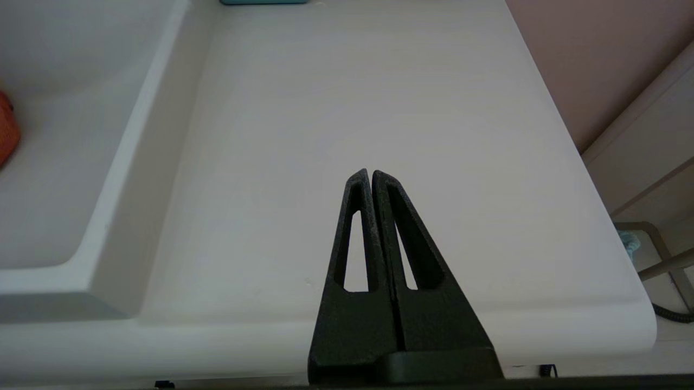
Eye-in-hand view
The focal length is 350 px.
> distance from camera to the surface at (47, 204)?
The distance from the camera to the surface at (47, 204) is 35.3 centimetres.
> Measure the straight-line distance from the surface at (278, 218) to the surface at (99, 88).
Between the surface at (278, 218) and the surface at (99, 88), the distance is 33.5 centimetres.
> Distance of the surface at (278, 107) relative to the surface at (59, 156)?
Straight-line distance, the surface at (59, 156) to the surface at (278, 107): 26.3 centimetres.
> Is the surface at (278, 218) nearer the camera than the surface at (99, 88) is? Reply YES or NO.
YES
